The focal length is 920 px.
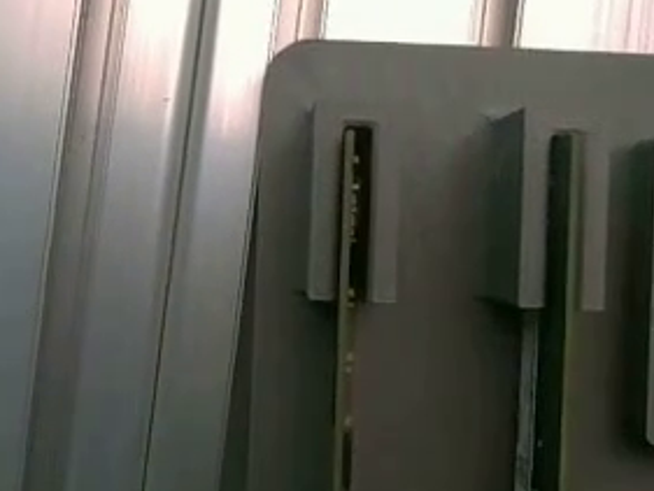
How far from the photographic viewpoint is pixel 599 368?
0.605 feet

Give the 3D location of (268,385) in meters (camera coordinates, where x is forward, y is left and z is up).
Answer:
(0.182, 0.012, -0.028)

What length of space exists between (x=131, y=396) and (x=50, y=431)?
0.018 meters

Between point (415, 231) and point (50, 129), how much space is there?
7.7 centimetres

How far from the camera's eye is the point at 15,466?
0.184m

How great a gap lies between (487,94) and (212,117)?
5.5cm

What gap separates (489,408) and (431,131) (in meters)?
0.056

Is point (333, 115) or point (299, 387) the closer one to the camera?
point (333, 115)

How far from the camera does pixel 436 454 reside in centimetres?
18.3

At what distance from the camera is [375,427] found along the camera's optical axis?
0.597ft

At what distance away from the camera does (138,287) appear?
0.185 meters

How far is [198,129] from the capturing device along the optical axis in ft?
0.610

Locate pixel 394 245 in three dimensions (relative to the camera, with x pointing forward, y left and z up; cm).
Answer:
(16.0, -1.2, 0.0)

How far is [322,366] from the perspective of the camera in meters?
0.182

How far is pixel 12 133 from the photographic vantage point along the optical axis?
183 mm

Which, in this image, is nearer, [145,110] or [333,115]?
[333,115]
